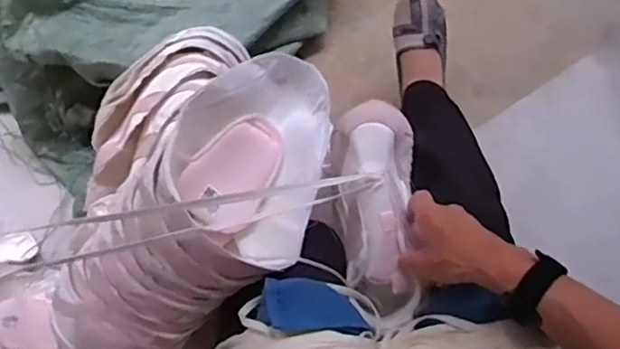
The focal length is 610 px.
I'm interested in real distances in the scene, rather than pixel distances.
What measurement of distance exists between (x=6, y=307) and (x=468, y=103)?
0.819m

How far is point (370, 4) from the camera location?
1208 mm

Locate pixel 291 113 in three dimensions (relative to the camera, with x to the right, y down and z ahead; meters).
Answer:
(-0.020, -0.065, 0.651)

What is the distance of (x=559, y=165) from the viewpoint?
1.015 meters

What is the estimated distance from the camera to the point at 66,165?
1.033 metres

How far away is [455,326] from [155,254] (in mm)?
298

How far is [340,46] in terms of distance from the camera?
1.130 metres

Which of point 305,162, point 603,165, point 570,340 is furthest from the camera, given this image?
point 603,165

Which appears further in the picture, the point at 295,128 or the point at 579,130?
the point at 579,130

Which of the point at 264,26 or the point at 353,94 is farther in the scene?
the point at 353,94

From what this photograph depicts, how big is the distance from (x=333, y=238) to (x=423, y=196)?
11.9cm

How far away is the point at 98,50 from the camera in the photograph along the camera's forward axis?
974mm

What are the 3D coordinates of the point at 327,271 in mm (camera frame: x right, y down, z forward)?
(18, 102, 640)

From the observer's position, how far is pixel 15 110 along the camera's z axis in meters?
1.013

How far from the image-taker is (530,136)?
105.8 cm

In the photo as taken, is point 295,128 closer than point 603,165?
Yes

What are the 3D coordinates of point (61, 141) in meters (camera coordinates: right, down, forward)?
(-0.414, -0.055, 1.023)

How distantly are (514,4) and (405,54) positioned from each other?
0.369m

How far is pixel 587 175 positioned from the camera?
3.244 feet

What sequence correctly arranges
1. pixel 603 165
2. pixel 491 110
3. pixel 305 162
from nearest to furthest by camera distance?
1. pixel 305 162
2. pixel 603 165
3. pixel 491 110

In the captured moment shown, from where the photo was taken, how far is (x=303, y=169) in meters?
0.645

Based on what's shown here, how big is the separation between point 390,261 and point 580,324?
0.683 feet

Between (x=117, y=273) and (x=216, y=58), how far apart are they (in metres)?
0.350
